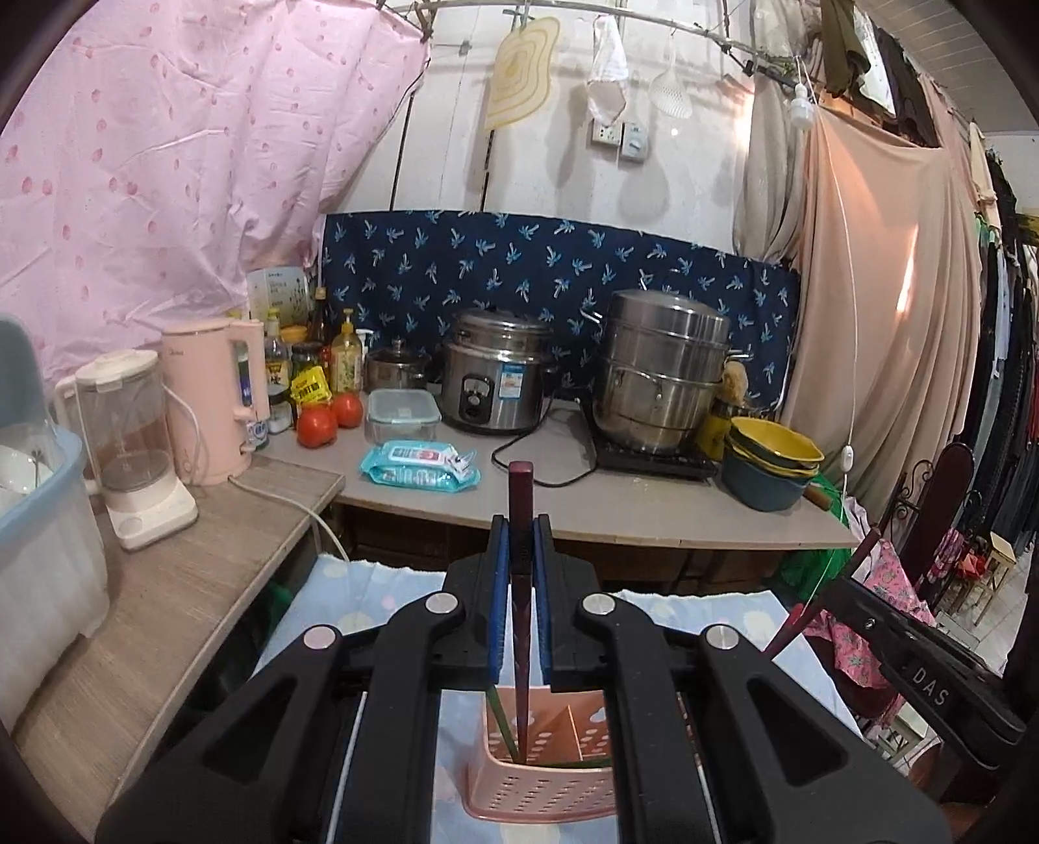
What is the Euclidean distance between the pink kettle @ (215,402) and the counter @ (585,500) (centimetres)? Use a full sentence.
From the pink kettle @ (215,402) to the counter @ (585,500) it is 63.5 cm.
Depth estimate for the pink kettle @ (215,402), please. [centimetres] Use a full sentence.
The camera sees the pink kettle @ (215,402) at a depth of 46.4 cm.
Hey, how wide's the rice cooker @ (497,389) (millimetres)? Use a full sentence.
The true width of the rice cooker @ (497,389) is 219 mm.
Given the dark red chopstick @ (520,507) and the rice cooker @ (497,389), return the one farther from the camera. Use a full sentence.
In this photo, of the dark red chopstick @ (520,507) and the rice cooker @ (497,389), the more distant one is the rice cooker.
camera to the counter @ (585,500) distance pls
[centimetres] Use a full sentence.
From the viewpoint of this photo, the counter @ (585,500) is 69.5 cm away.
